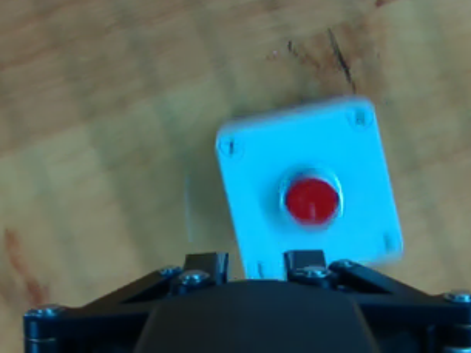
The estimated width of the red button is 24 mm.
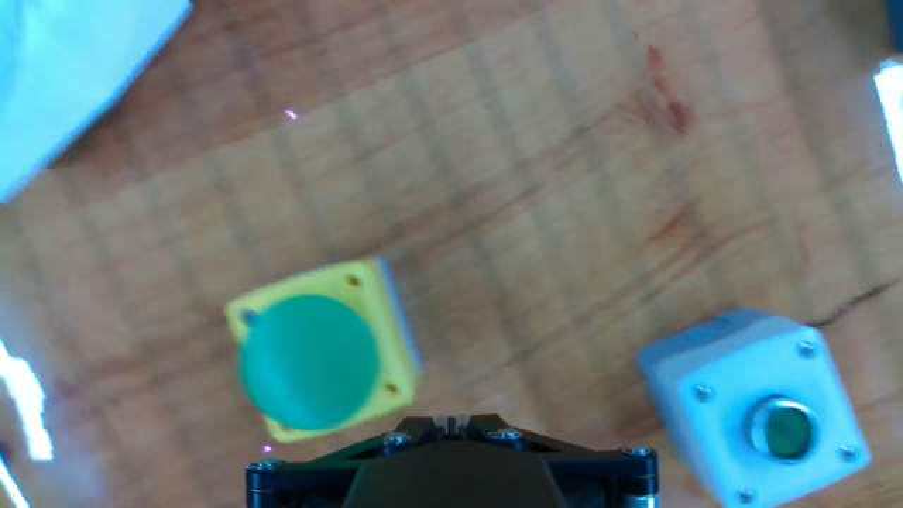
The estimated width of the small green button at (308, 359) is 61 mm.
